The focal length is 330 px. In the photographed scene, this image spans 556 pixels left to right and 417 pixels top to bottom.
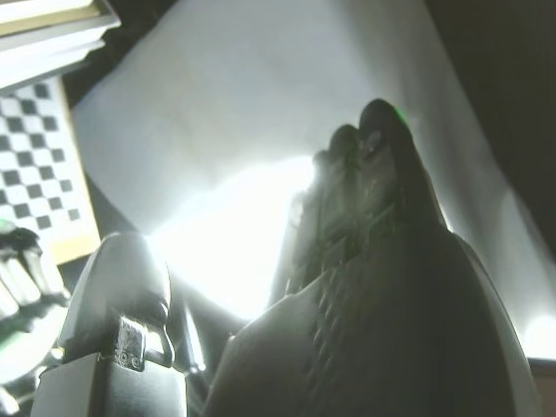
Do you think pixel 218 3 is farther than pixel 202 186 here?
No

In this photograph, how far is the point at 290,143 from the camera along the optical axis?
0.37 meters

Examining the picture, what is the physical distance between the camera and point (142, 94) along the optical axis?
1.358 ft

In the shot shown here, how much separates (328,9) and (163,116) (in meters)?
0.23

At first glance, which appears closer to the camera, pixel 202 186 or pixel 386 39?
pixel 386 39

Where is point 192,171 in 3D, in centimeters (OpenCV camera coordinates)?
(-11.2, -4.9, 44.3)

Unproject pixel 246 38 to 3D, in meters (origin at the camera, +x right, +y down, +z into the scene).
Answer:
(-0.030, -0.162, 0.329)

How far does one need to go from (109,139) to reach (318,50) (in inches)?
12.72

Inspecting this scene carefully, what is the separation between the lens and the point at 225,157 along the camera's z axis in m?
0.41

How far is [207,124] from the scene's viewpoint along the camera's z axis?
39.6 centimetres

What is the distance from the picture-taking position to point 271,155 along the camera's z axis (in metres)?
0.38

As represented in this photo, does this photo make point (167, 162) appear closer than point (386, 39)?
No

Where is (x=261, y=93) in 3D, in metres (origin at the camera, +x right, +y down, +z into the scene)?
(-0.017, -0.118, 0.351)

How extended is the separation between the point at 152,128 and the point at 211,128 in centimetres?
8.9

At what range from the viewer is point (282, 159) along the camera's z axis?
0.38 m

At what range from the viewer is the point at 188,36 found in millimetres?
353

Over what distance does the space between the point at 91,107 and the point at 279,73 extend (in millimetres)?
281

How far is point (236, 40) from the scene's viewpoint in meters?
0.34

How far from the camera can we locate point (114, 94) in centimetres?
43.2

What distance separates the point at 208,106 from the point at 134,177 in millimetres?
186

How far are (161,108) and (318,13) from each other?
21.6 cm
